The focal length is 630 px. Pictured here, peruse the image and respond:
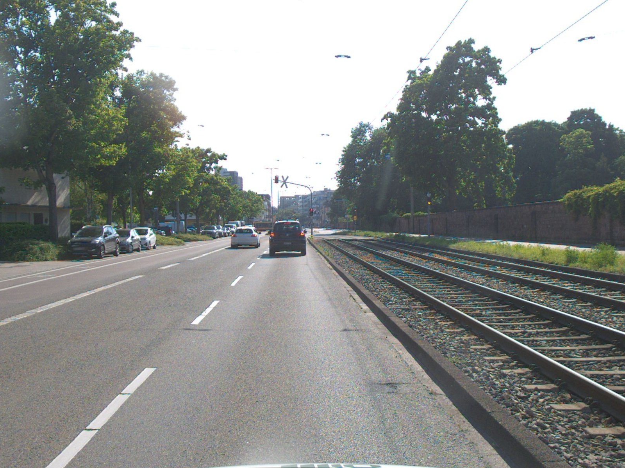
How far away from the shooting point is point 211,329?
890cm

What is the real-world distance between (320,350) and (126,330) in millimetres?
3070

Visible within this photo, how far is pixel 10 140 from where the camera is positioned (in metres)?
30.8

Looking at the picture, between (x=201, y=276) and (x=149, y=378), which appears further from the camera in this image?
(x=201, y=276)

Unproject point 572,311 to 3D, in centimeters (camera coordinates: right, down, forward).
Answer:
(425, 121, 1040)

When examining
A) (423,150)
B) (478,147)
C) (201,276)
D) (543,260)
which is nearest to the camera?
(201,276)

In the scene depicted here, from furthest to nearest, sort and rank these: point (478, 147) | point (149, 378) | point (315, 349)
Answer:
point (478, 147) → point (315, 349) → point (149, 378)

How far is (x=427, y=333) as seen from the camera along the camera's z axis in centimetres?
805

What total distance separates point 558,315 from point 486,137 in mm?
47358

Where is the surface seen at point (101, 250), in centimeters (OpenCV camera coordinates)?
(-1119, 81, 3314)

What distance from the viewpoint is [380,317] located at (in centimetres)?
1013

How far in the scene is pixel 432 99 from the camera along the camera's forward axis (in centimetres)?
5780

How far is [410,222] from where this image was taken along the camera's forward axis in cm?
7252

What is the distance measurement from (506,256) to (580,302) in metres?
12.5

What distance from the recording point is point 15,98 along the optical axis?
3195cm

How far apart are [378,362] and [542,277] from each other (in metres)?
11.2

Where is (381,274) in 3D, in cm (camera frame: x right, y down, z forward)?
(196, 110, 1801)

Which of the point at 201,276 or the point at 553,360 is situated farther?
the point at 201,276

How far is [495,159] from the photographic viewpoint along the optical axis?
5640cm

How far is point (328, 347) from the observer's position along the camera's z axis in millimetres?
7737

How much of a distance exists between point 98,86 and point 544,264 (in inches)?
1157

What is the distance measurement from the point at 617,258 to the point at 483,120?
124 feet

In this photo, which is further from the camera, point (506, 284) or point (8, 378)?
point (506, 284)
